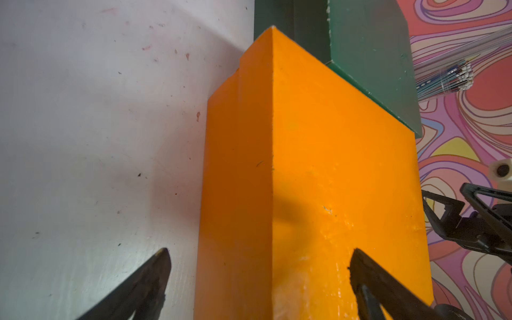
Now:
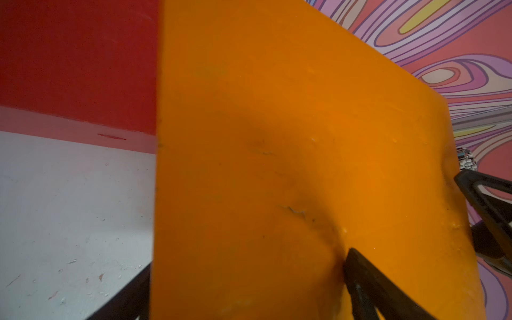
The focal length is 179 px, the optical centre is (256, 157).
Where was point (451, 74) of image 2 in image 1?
out of view
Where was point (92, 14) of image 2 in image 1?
out of view
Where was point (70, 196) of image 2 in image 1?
out of view
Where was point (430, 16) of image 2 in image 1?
out of view
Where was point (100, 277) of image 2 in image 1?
[187, 55]
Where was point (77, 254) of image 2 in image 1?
[165, 20]
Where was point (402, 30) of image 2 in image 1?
out of view
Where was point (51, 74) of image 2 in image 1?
out of view
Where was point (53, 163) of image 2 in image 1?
out of view
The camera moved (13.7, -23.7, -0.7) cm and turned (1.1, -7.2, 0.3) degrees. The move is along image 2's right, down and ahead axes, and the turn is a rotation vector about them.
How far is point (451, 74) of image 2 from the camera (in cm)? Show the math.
In image 1: out of view, so can't triangulate
Estimated depth ~ 43.3 cm
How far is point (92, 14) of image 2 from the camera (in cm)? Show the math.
In image 1: out of view, so can't triangulate
Estimated depth ~ 14.9 cm
